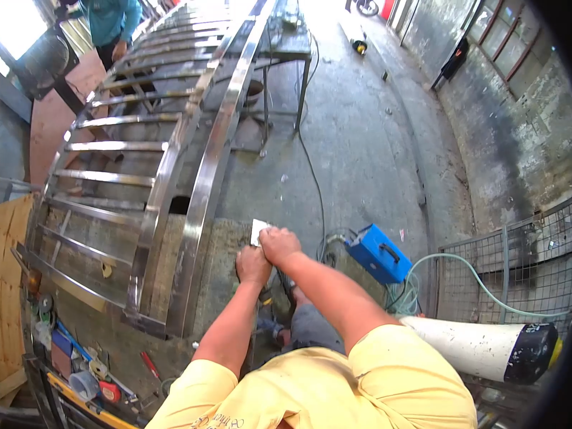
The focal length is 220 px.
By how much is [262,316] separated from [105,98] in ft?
7.573

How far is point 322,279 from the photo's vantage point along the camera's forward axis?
39.1 centimetres

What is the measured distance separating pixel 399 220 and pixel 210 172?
139.7 centimetres

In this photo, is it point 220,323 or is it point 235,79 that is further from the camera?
point 235,79

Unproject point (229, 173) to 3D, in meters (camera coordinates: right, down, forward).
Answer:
(-0.371, -0.272, 1.397)

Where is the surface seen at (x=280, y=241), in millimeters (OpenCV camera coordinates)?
(-12, 65, 526)

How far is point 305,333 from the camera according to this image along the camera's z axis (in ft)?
1.983

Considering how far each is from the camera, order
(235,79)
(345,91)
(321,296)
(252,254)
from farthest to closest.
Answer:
(345,91) → (235,79) → (252,254) → (321,296)

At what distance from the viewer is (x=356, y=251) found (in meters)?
1.322

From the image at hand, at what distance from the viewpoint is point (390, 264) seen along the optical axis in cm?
114.3

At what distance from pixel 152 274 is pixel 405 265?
125.1 cm

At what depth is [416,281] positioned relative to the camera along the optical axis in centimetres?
137.3

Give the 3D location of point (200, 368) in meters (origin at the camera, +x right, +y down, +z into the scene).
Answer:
(-0.126, 0.249, 0.270)

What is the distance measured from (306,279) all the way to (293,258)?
8.2 centimetres

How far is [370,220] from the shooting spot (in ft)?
4.680

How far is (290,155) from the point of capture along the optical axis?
4.943 ft

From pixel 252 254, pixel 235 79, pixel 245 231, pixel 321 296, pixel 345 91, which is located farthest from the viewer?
pixel 345 91

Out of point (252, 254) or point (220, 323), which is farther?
point (252, 254)

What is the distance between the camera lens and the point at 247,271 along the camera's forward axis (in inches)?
20.62

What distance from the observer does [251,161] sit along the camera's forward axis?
4.793 ft

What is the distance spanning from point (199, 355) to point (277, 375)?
143 millimetres

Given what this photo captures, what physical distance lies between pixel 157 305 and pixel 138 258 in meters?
0.153

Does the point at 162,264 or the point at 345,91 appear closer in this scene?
the point at 162,264
